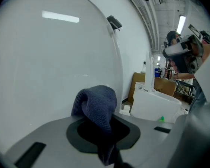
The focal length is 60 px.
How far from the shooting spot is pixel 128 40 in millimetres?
709

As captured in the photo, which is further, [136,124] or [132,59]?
[132,59]

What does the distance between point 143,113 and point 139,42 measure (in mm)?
1446

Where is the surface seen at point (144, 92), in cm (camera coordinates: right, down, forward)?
(48.8, 9.8, 62.2)

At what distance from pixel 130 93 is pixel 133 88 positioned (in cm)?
12.2

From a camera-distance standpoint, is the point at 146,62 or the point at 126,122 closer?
the point at 126,122

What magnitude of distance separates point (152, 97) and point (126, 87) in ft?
1.61

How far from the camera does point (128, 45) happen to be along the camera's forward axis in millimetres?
728

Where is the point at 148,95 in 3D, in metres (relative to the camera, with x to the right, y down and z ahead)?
(0.531, 0.134, 0.577)

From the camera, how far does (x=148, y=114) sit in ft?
1.91

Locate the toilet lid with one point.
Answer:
[60, 17]

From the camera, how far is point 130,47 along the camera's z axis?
0.79m

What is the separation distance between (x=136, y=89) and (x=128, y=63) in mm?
422

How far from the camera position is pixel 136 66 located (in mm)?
1145

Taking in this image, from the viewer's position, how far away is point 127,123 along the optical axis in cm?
6.3

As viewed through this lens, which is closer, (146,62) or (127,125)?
(127,125)

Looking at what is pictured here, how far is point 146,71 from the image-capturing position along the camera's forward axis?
58.3 cm

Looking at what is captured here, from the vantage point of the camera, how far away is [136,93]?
0.70 metres
